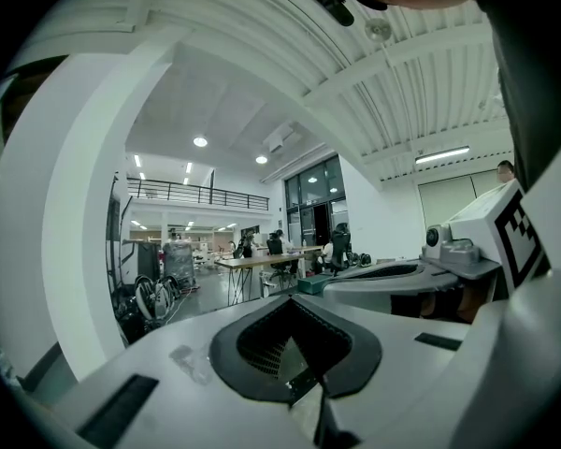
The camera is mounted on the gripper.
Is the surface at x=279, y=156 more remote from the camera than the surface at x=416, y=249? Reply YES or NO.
YES

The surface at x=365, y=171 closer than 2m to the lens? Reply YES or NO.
NO

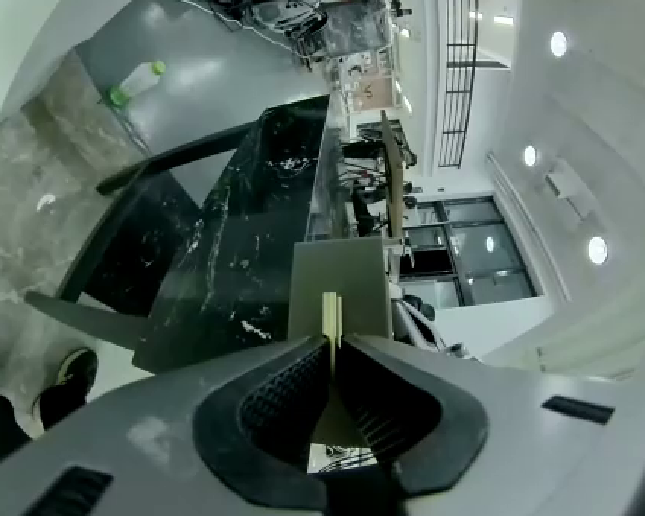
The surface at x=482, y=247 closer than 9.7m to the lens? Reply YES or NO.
YES

